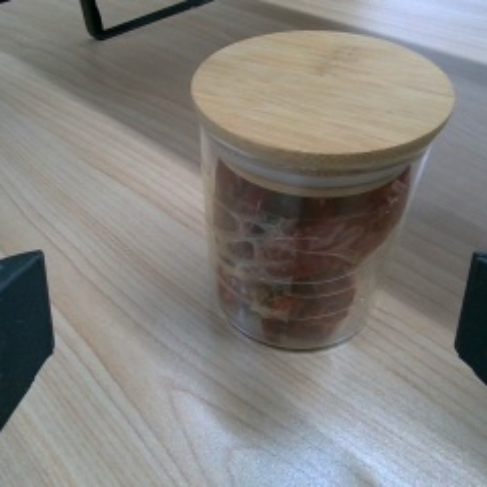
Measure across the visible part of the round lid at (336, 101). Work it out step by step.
Actual span: about 5.9 cm
Edge pixels: (195, 101), (453, 101)
Apparent span = 453 - 195 = 258 px
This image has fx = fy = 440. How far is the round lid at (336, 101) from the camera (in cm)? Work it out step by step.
Depth = focal length * actual span / apparent span = 440 * 5.9 / 258 = 10.1 cm
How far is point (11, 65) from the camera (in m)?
0.325
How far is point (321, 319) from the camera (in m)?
0.134
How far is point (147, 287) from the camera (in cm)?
17.0
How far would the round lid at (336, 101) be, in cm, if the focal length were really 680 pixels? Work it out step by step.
Depth = focal length * actual span / apparent span = 680 * 5.9 / 258 = 15.6 cm
